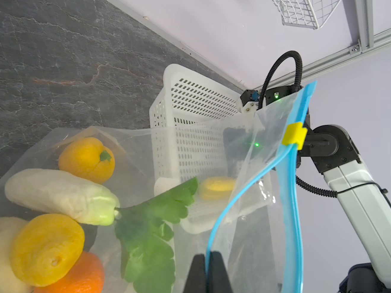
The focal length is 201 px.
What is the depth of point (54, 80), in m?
0.293
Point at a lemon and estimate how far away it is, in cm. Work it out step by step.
Location: (46, 250)
Endpoints: (20, 229), (70, 268)
Size in pixels = sqrt((70 - 20)^2 + (268 - 229)^2) = 63 px
Real size ≈ 5.2 cm
Depth = focal length * real size / size in pixels = 201 * 5.2 / 63 = 16.6 cm
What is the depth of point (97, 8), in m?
0.366
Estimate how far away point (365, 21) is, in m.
0.521
